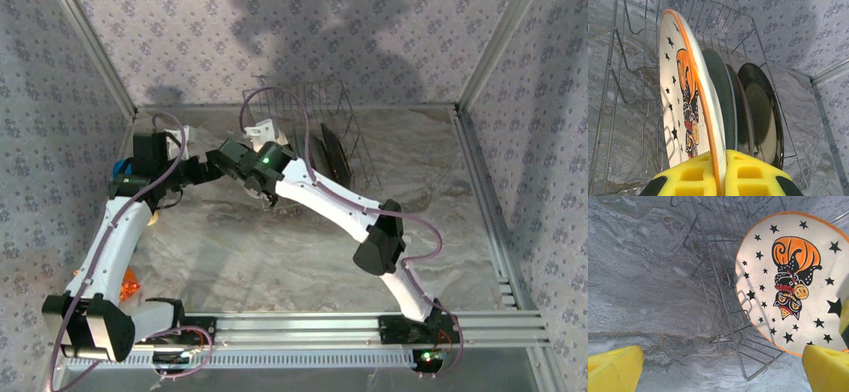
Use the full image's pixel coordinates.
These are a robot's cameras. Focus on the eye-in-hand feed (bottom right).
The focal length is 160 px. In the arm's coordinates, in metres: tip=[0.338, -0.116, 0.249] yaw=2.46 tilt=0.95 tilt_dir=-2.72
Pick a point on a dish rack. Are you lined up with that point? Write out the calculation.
Dish rack: pixel (722, 277)
Going straight down, the gripper lands at: (651, 355)
Gap right in the picture ≈ 0.146 m
Gap up in the picture ≈ 0.189 m
Picture right, in the arm's axes = (cos(yaw), sin(yaw)) = (cos(2.46), sin(2.46)) = (-0.777, 0.630)
Picture up, in the arm's axes = (-sin(yaw), cos(yaw)) = (-0.630, -0.777)
Move = gap right × picture right + gap up × picture up = 0.146 × (-0.777, 0.630) + 0.189 × (-0.630, -0.777) = (-0.233, -0.055) m
New position = tip + move = (0.338, -0.116) + (-0.233, -0.055) = (0.105, -0.171) m
Length of the move = √((-0.233)² + (-0.055)²) = 0.239 m
Lined up (within 0.02 m)? 0.239 ≥ 0.02, so no
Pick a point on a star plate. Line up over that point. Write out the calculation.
Star plate: pixel (792, 277)
Going straight down, the gripper lands at: (651, 355)
Gap right in the picture ≈ 0.149 m
Gap up in the picture ≈ 0.108 m
Picture right, in the arm's axes = (cos(yaw), sin(yaw)) = (cos(2.46), sin(2.46)) = (-0.777, 0.630)
Picture up, in the arm's axes = (-sin(yaw), cos(yaw)) = (-0.630, -0.777)
Move = gap right × picture right + gap up × picture up = 0.149 × (-0.777, 0.630) + 0.108 × (-0.630, -0.777) = (-0.184, 0.010) m
New position = tip + move = (0.338, -0.116) + (-0.184, 0.010) = (0.154, -0.106) m
Length of the move = √((-0.184)² + 0.010²) = 0.184 m
Already lined up (within 0.02 m)? 0.184 ≥ 0.02, so no
